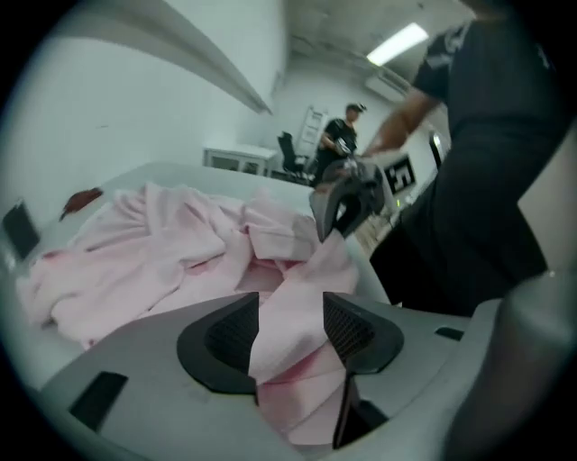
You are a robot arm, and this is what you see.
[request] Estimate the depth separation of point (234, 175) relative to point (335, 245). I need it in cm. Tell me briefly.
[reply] About 34.0 cm.
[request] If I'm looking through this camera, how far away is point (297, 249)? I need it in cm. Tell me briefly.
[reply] Roughly 20.7 cm from the viewpoint.
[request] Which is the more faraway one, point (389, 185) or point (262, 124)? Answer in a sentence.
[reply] Point (262, 124) is farther.
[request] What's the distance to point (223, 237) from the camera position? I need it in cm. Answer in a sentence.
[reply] Its depth is about 20.2 cm.
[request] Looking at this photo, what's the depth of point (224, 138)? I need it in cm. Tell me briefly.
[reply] About 123.3 cm from the camera.
